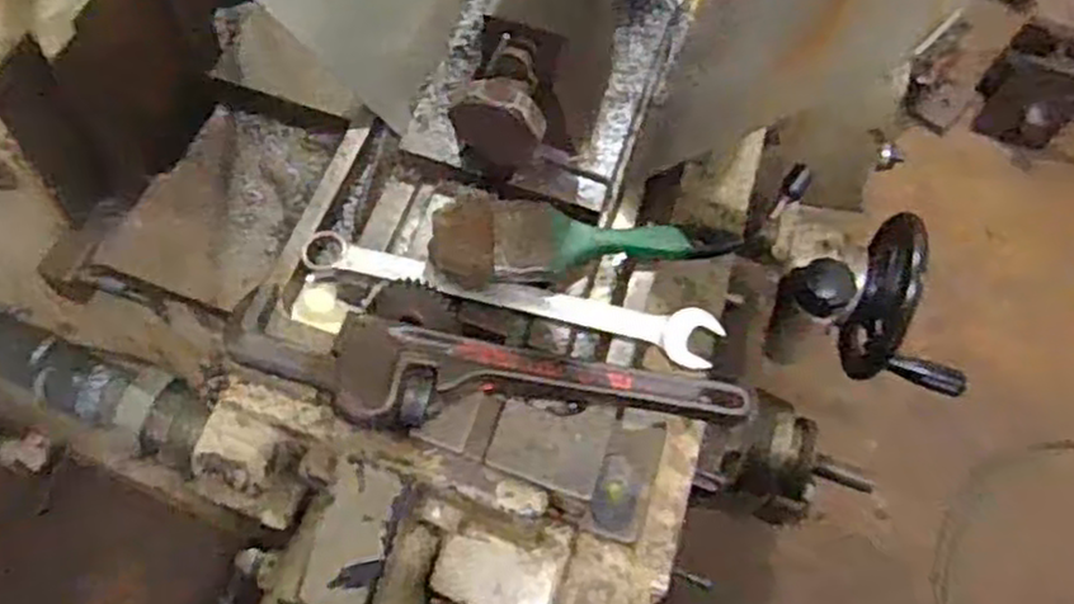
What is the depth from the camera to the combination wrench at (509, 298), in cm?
59.0
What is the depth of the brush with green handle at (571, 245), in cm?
60.6
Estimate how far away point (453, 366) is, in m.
0.534
